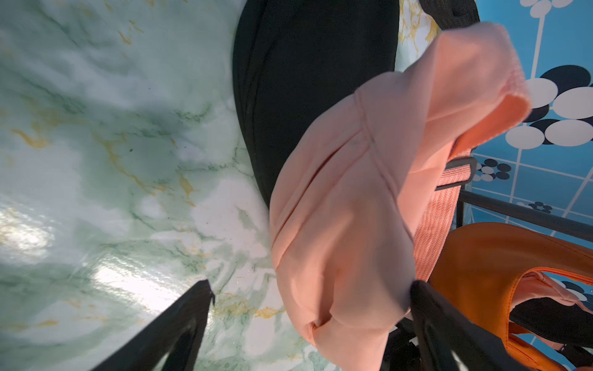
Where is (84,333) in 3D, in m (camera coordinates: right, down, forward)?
(-0.123, 0.082, 0.115)

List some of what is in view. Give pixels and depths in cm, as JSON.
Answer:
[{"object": "black bag", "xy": [308, 80], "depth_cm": 15.6}]

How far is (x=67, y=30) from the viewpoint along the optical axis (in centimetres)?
8.6

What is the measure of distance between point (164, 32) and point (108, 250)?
11.2cm

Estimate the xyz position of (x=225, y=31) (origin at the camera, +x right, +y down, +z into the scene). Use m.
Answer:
(-0.047, -0.078, 0.121)

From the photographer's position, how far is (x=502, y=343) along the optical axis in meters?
0.06

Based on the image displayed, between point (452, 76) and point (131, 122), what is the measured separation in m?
0.15

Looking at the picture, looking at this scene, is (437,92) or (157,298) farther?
(157,298)

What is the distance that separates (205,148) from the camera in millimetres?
129

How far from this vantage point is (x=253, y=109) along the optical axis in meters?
0.14

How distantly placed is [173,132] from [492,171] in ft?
2.15

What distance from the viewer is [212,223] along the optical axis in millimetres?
144

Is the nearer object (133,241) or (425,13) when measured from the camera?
(133,241)

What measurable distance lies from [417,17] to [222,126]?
240 mm

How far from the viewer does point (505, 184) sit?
505mm

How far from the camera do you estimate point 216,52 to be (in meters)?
0.12

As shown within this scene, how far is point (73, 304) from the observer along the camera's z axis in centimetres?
10.9

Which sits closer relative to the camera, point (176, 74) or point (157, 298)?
point (176, 74)
